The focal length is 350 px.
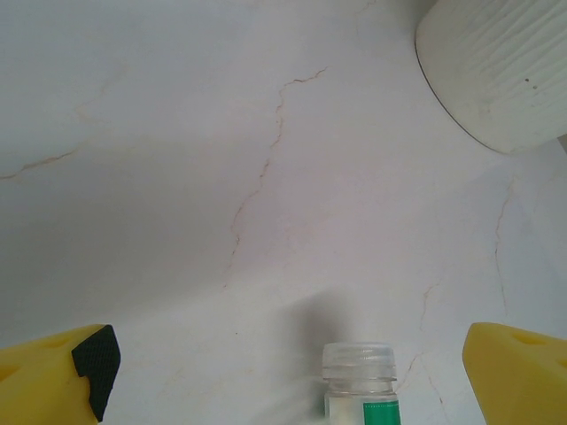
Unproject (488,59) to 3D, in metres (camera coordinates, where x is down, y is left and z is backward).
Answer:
(-0.144, -0.194, -0.326)

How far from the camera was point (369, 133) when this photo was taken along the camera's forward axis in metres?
0.32

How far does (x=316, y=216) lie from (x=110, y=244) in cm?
13.9

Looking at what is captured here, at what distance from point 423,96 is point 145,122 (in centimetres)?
30.4

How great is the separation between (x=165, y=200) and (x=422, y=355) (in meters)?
0.21

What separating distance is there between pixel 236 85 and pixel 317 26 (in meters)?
0.14

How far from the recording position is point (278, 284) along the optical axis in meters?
0.23

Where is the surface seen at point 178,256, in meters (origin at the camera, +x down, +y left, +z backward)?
(0.026, 0.061, -0.202)

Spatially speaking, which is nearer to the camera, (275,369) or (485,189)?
(275,369)

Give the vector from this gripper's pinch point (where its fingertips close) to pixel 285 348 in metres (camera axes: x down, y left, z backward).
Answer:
(0.048, 0.001, -0.118)

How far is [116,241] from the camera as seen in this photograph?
18.9cm

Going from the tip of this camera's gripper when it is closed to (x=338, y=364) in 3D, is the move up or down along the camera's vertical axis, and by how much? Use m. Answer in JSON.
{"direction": "down", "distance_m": 0.049}

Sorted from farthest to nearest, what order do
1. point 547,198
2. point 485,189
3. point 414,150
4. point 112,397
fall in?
point 547,198 > point 485,189 > point 414,150 > point 112,397

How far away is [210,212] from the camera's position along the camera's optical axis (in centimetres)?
22.1

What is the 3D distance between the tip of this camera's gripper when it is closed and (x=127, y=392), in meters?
0.12

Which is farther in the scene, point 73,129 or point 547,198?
point 547,198

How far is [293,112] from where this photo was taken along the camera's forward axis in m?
0.29

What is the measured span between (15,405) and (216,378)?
139mm

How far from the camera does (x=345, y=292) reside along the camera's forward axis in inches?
9.68

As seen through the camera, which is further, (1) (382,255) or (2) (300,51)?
(2) (300,51)

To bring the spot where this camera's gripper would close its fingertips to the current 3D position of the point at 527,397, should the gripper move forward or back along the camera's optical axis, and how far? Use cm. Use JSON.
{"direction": "back", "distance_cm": 2.3}

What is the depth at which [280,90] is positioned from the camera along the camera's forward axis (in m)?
0.29

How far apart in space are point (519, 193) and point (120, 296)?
43.5 cm

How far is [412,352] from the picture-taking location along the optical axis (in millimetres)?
254

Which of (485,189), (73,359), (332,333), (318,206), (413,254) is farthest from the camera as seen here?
(485,189)

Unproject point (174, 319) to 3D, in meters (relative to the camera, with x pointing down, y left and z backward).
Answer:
(0.058, 0.059, -0.189)

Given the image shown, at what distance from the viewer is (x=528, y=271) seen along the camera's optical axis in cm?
35.9
